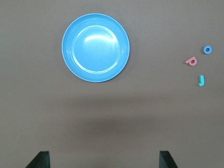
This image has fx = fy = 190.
The vector from the round sky-blue plate located at [96, 47] to the point at [173, 91] has a length of 277 millimetres.
The distance of the point at [140, 123] from the point at [141, 75] is about 155 millimetres.
Relative to the camera, the round sky-blue plate located at [96, 47] sits at a depth of 562 millimetres.
Looking through the camera, the point at [173, 91] is about 578 millimetres away.
From the point at [36, 138] to the point at [131, 27] it is 465 millimetres.
